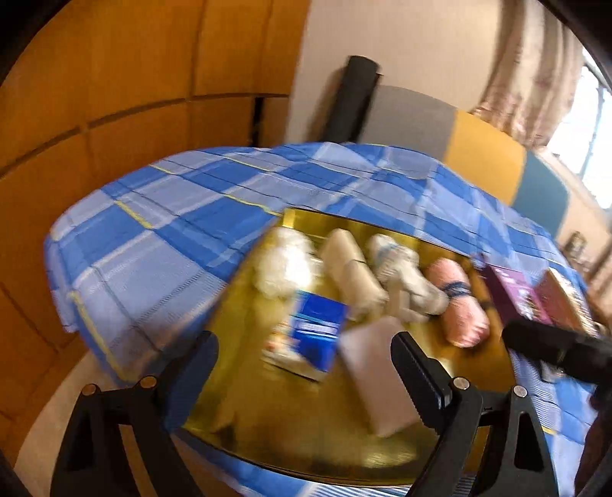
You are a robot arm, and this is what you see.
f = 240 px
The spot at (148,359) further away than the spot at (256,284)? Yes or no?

No

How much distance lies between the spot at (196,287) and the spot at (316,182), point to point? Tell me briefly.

Roughly 357 mm.

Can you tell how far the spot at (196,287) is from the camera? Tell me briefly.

238 mm or so.

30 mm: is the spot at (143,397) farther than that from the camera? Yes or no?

Yes

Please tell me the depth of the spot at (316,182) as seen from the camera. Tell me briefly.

Estimated at 490 mm.

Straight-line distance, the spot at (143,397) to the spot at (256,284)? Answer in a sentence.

That's roughly 173 mm.

